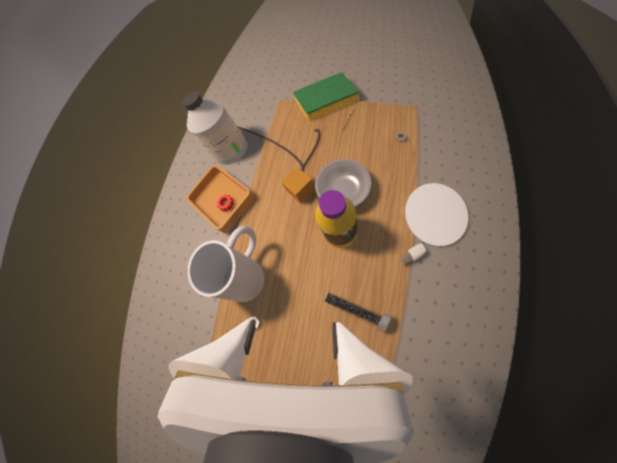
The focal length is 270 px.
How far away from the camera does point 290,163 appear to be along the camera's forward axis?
44.6cm

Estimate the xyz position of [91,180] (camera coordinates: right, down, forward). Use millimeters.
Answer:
(-1812, -422, 1704)

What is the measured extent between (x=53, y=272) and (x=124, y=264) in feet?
3.542

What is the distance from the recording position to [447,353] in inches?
12.14

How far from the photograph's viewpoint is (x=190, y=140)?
0.526m

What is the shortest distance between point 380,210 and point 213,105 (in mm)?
307

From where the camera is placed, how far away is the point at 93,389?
1.143 meters

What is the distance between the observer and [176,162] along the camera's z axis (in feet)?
1.686

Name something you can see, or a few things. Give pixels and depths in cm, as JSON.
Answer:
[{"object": "bottle", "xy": [336, 219], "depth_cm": 30.2}, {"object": "mug", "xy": [218, 269], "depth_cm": 38.4}, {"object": "bolt", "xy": [355, 310], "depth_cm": 33.6}, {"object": "cube", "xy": [298, 184], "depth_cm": 39.1}, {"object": "gear", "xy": [223, 201], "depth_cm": 44.3}, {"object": "bowl", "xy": [344, 179], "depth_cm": 41.1}]

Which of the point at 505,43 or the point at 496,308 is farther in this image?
the point at 505,43

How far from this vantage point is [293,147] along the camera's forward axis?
17.94 inches

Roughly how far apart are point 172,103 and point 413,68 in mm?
1885

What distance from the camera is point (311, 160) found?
1.441 ft

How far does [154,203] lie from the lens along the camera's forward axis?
56.17 inches

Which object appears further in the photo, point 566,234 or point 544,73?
point 544,73

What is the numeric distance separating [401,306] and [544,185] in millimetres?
458

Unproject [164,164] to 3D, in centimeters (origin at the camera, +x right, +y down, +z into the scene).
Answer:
(-91.7, -42.6, 150.9)

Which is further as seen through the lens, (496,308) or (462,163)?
(462,163)
